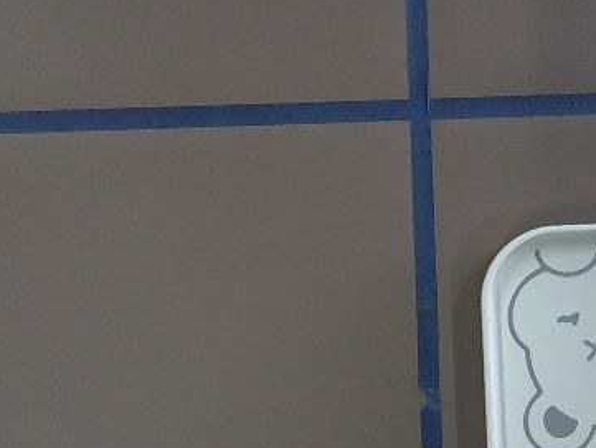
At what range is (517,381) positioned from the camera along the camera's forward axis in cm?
35.6

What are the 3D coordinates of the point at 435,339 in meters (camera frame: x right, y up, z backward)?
(0.065, -0.054, -0.358)

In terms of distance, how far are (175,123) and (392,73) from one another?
0.102 m

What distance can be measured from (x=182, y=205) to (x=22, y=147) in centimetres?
7.7

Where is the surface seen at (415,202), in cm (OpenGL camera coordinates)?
(5.5, 1.0, -35.7)

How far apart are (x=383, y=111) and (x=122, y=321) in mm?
155

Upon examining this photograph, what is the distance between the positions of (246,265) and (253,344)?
0.037 m

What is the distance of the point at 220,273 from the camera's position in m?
0.358

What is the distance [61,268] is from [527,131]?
0.225 meters

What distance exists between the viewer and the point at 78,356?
0.359 metres

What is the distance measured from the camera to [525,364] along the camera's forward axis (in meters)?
0.356

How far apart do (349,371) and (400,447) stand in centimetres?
4.4

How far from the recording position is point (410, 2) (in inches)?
14.00

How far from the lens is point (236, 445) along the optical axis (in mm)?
359

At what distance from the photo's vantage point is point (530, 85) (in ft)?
1.169

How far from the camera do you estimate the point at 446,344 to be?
35.8 cm

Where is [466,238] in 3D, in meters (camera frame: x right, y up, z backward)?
(0.079, -0.007, -0.357)

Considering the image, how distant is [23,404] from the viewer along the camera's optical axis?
35.9 centimetres
